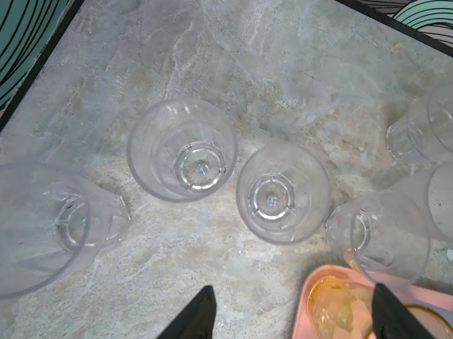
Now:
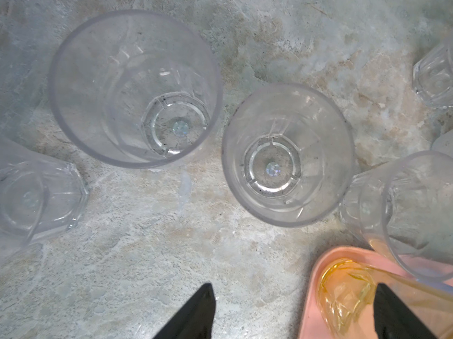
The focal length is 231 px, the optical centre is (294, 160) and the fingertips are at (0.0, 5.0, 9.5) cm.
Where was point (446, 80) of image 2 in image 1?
[408, 144]
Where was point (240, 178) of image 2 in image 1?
[247, 208]
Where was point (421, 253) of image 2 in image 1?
[389, 270]
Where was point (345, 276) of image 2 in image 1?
[330, 289]
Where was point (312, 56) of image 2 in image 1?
[304, 111]
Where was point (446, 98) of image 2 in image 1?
[409, 157]
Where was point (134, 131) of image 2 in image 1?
[168, 171]
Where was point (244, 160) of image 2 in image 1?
[250, 193]
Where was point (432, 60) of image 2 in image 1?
[398, 127]
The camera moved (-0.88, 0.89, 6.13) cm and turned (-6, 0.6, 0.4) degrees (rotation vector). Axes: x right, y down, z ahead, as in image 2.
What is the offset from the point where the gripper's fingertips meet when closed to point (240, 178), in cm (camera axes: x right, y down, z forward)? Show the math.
In image 1: (247, 208)
Lens distortion: small
Without the rotation = (247, 208) rotated by (6, -0.6, -0.4) degrees = (245, 184)
Parallax in y = 184 − 178 = 6 px, too small to triangulate
Depth ≈ 14.3 cm
Right of the camera = (x − centre x) × depth / focal length = (240 − 294) × 14.3 / 231 = -3.3 cm
Down from the camera = (y − centre y) × depth / focal length = (178 − 160) × 14.3 / 231 = 1.1 cm
From the fingertips = (right, down, depth) − fingertips = (-3.3, 1.1, 14.3) − (0.0, 5.0, 9.5) = (-3.3, -3.9, 4.8) cm
Would closing now pinch that exact spot? no
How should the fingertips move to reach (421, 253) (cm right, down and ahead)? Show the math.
In image 1: (389, 270)
Lens distortion: small
Without the rotation = (389, 270) rotated by (6, -0.6, -0.4) degrees = (383, 241)
Parallax in x = 383 − 421 = -38 px
Pixels from centre = 383 − 294 = 89 px
Depth = (focal length × move right − pixels from centre × move ahead) / parallax = (231 × (-0.88) − 89 × 6.13) / (-38) = (-203.28 − 545.57) / (-38) = -748.85 / (-38) = 19.7 cm
Right of the camera ≈ 10.9 cm
Down from the camera ≈ 7.5 cm
From the fingertips = (right, down, depth) − fingertips = (10.9, 7.5, 19.7) − (0.0, 5.0, 9.5) = (10.9, 2.5, 10.2) cm
Would closing now pinch that exact spot? no
